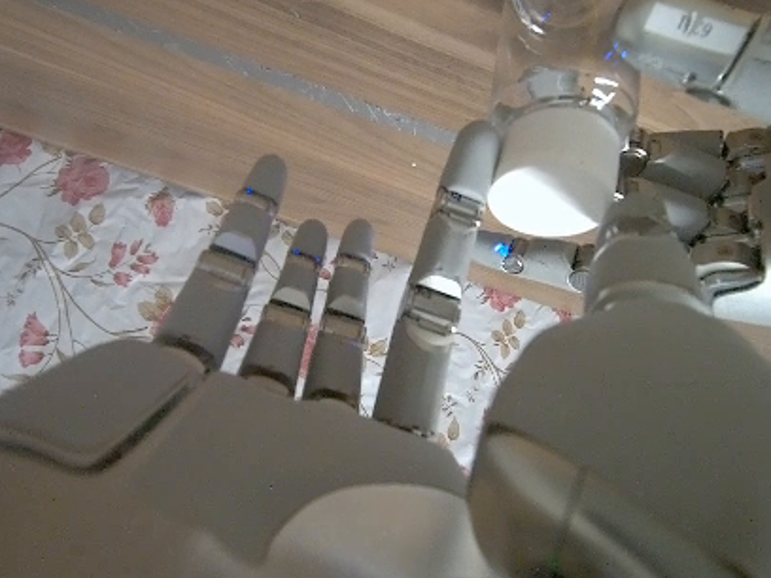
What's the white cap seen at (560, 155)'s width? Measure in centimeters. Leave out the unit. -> 3.8
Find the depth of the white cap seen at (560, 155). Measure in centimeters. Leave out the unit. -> 13.7
